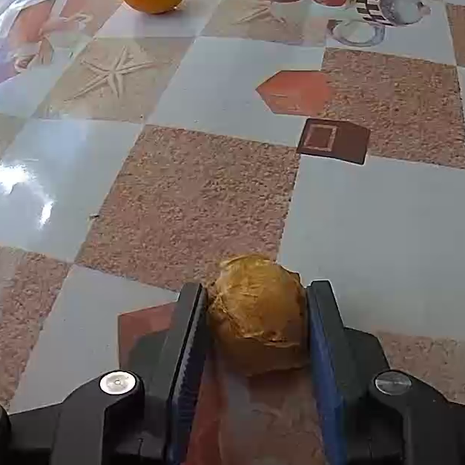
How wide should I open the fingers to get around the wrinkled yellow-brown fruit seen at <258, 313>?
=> Around 0.9 inches
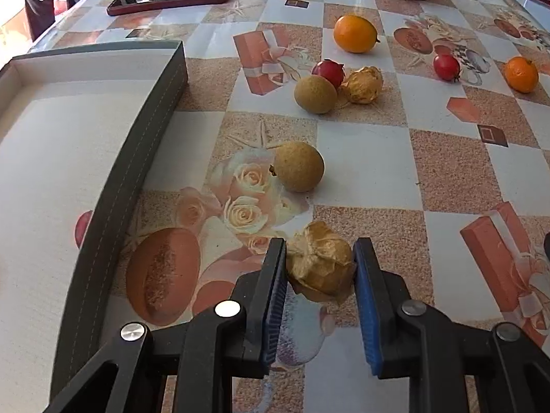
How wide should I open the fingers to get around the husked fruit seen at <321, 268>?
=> Around 1.0 inches
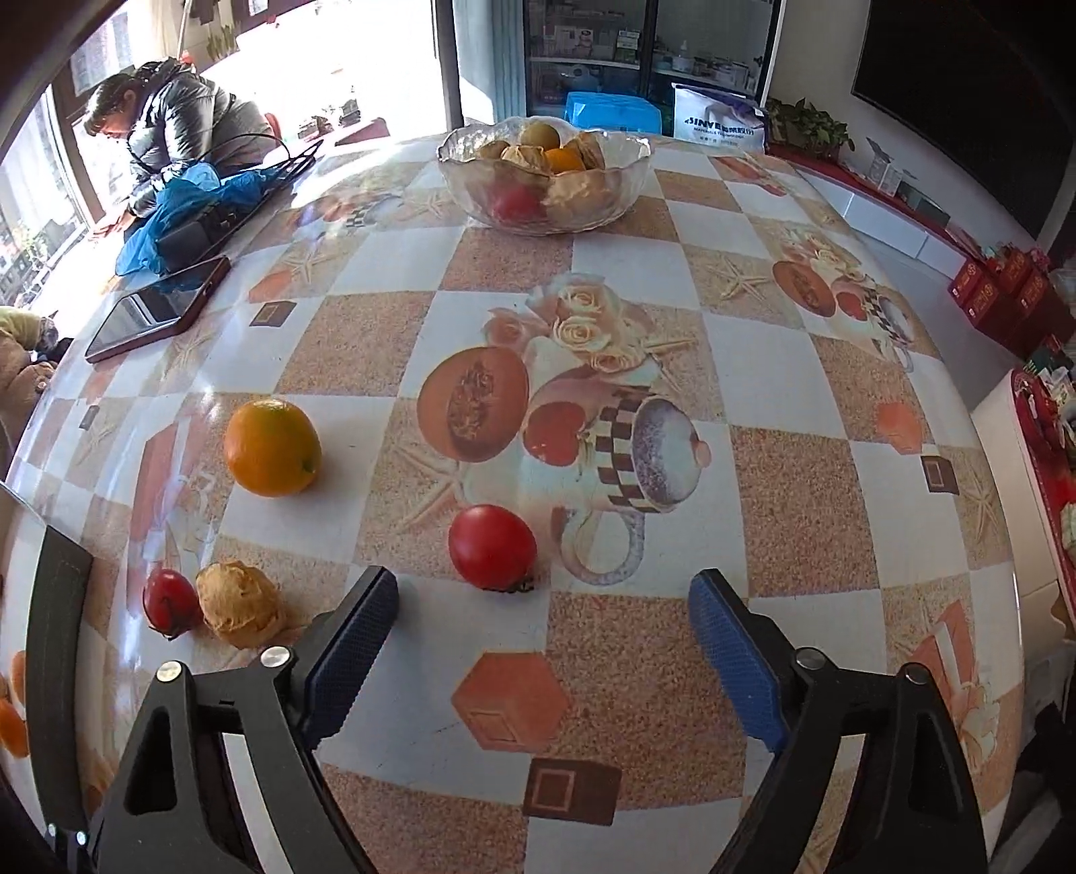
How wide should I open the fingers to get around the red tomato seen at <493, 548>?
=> Around 0.9 inches
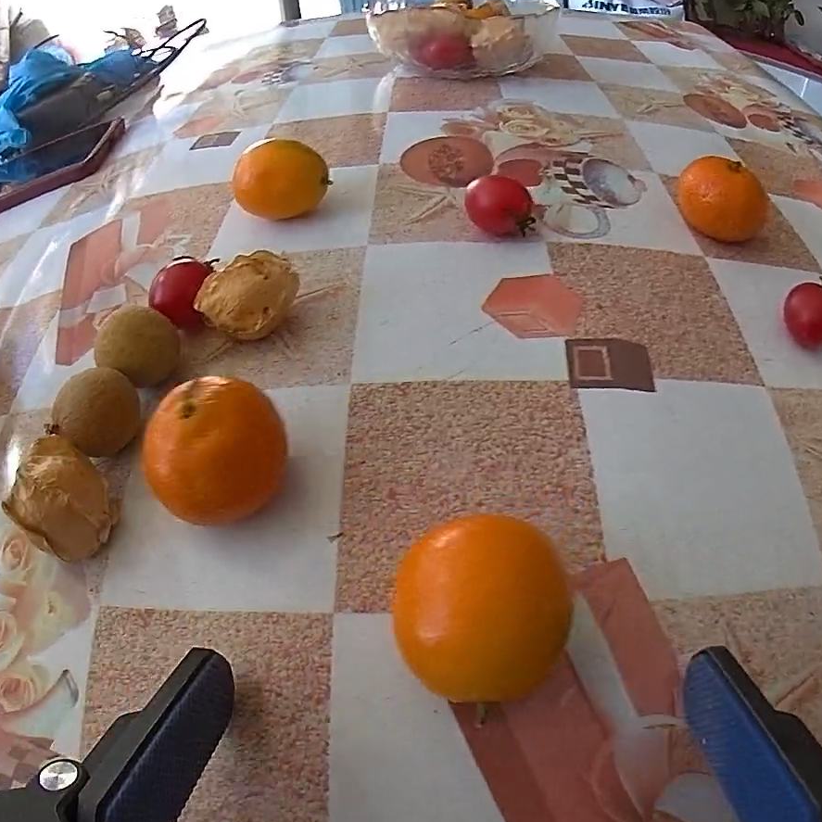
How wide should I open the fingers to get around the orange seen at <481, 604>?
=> Around 1.3 inches
